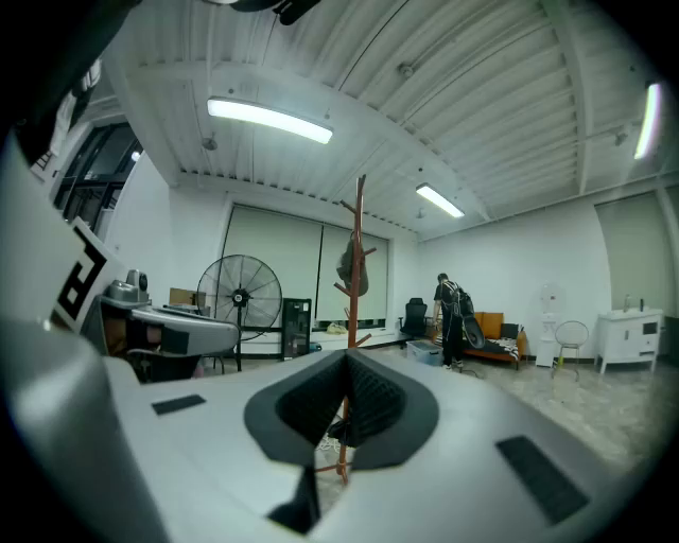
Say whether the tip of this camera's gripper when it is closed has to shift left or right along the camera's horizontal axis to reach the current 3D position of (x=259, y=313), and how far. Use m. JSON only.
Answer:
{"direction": "left", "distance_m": 0.848}

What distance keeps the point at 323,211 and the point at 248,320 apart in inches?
94.32

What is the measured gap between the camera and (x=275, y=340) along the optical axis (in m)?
2.40

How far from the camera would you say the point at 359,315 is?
3402mm

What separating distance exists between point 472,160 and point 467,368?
309.1 centimetres

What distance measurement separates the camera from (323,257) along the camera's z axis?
3.19 m

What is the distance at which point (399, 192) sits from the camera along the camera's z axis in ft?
8.40

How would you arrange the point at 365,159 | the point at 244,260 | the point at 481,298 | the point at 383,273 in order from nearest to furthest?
the point at 244,260 → the point at 365,159 → the point at 481,298 → the point at 383,273

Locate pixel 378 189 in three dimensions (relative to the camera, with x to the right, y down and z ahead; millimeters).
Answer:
(580, -1383, 2545)

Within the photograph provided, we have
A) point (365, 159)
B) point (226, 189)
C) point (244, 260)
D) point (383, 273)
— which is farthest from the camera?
point (383, 273)

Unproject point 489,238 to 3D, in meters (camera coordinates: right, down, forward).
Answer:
(3.044, -0.664, 2.638)

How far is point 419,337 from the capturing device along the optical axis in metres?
3.44

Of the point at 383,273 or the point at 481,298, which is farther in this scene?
the point at 383,273

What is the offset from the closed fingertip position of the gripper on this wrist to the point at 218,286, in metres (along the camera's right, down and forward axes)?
(-1.113, 0.099, 1.089)

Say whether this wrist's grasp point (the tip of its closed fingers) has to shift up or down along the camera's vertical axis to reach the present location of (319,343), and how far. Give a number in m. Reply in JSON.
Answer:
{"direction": "down", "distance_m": 1.282}

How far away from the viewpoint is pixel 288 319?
2.01 metres

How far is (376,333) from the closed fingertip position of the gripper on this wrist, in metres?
3.60

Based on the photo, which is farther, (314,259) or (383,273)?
(383,273)

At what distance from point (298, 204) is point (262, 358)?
2.82m

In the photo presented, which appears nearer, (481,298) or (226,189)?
(226,189)

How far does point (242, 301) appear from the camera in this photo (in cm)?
136.5

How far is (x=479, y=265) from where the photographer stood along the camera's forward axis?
281.4 centimetres

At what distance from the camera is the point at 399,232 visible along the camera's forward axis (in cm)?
395.4

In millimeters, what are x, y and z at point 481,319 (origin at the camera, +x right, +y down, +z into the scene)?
(2711, 995, 2524)

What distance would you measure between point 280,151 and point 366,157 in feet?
3.79

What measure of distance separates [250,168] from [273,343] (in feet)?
9.30

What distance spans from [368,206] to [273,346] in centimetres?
316.2
